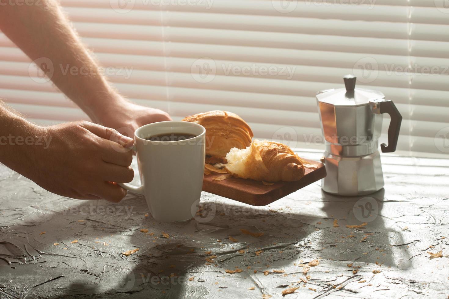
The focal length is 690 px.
Prompt: What is the longest measurement of the aluminum moka pot body?
Response: 15.5 cm

Prompt: I'm about to grab the aluminum moka pot body. How wide is it?
Response: 9.6 cm

Prompt: What's the minimum gripper opening that fits around the white ceramic mug?
Response: 9.9 cm

